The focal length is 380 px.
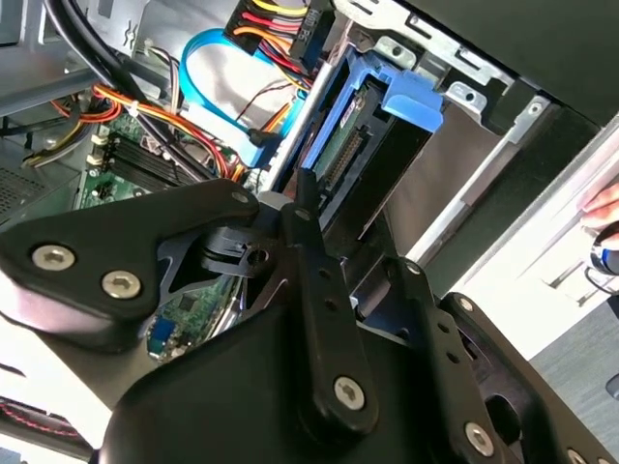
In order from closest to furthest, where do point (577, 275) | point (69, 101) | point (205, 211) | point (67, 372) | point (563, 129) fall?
point (67, 372), point (205, 211), point (563, 129), point (69, 101), point (577, 275)

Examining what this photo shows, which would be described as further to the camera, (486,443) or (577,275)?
(577,275)

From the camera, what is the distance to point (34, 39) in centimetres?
20.8

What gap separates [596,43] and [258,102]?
0.789ft

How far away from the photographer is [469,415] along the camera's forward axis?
7.1 cm

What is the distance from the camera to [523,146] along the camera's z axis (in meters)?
0.153

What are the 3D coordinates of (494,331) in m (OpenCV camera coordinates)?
(0.054, 0.029, 0.110)

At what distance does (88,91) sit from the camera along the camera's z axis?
0.963ft

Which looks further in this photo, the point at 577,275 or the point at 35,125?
the point at 577,275

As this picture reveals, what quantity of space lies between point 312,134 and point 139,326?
0.421 feet

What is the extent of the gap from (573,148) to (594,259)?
26.8 centimetres

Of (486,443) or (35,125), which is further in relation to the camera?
(35,125)

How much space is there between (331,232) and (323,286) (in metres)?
0.057

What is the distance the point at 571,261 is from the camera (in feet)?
1.223

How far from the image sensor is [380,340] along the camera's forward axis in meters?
0.089

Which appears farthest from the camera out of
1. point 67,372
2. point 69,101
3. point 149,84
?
point 149,84

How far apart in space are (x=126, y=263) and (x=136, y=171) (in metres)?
0.296

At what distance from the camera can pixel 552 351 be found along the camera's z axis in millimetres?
1567

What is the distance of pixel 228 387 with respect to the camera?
0.063m

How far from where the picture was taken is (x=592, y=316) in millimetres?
1464

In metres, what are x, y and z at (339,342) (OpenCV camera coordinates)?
(0.006, 0.022, 0.074)

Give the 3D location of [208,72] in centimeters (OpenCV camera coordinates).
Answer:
(-8.2, -12.9, 31.2)

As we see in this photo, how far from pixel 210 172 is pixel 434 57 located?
175 mm
